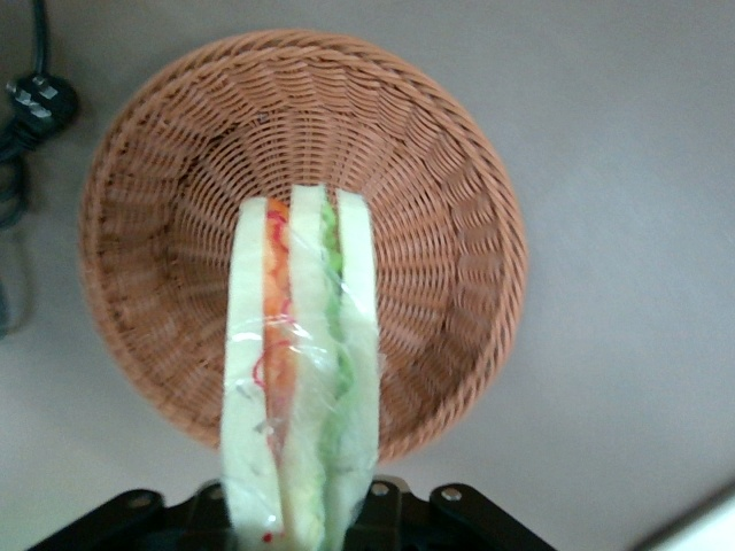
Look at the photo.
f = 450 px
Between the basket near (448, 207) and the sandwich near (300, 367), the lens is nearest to the sandwich.
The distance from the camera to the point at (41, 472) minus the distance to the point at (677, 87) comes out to 123 millimeters.
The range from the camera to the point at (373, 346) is 123 millimeters.
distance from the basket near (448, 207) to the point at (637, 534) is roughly 328 millimeters
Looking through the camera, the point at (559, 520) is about 383 millimeters away.
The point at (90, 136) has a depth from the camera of 327 millimeters.
